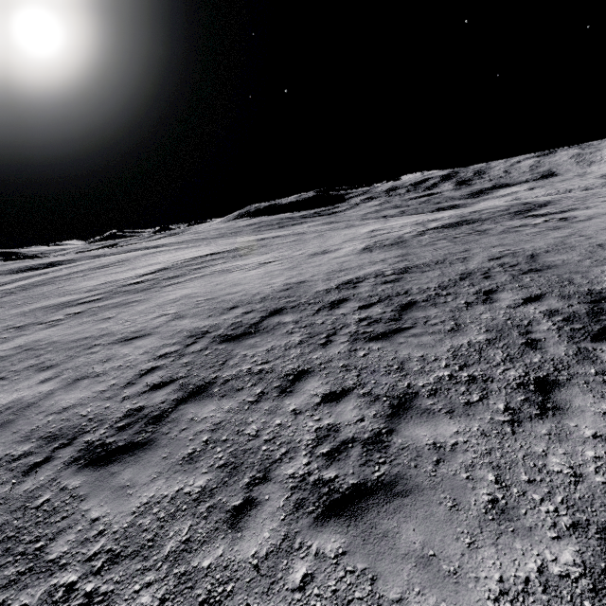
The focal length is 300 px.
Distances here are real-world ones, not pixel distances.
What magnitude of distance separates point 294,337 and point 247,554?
503 centimetres

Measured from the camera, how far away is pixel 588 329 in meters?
5.89

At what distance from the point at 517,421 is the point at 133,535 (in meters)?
5.22

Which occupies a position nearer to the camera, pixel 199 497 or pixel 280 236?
pixel 199 497

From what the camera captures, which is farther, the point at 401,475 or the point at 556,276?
the point at 556,276

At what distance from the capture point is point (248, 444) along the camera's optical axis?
4742 mm

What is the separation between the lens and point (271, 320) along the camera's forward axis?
30.8 feet

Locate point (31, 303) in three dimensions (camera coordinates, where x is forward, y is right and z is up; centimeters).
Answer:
(2245, -2010, -4)

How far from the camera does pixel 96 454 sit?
17.1ft

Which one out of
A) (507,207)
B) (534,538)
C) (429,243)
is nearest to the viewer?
(534,538)

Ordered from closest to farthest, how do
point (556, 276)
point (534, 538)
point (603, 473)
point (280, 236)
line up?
point (534, 538) → point (603, 473) → point (556, 276) → point (280, 236)

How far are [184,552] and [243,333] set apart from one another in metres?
5.76

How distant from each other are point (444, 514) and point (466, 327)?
4.53 m

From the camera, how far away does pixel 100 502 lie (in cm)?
426

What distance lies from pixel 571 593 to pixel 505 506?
0.76 m

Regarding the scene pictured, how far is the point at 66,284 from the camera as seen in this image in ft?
93.9

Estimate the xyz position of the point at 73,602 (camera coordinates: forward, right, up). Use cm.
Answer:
(315, -239, -312)

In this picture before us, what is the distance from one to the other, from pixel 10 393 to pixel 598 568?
38.6 ft

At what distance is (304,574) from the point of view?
3000 millimetres

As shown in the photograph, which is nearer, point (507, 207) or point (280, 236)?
point (507, 207)

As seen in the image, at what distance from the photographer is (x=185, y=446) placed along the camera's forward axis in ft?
16.3

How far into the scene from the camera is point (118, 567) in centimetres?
339

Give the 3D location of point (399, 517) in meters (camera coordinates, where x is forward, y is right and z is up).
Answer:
(3.33, 1.06, -2.36)
